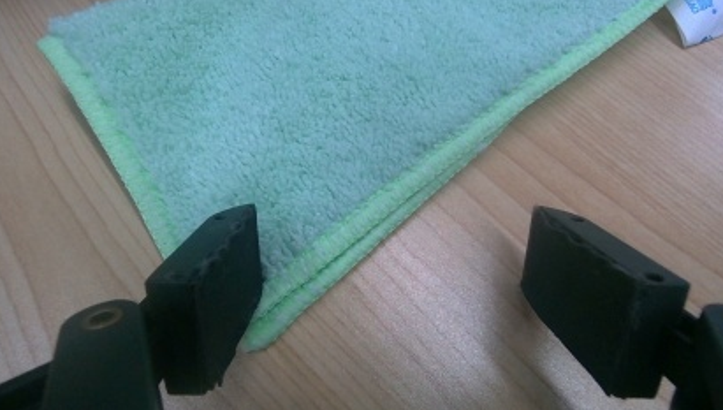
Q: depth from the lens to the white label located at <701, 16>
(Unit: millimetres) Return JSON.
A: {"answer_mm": 142}
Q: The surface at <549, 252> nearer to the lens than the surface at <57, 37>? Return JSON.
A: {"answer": true}
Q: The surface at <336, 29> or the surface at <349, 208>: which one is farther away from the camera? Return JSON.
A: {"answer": "surface at <336, 29>"}
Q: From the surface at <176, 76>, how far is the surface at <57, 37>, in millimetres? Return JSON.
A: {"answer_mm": 47}
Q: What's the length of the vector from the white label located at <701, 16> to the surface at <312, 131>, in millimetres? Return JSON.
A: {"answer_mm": 150}
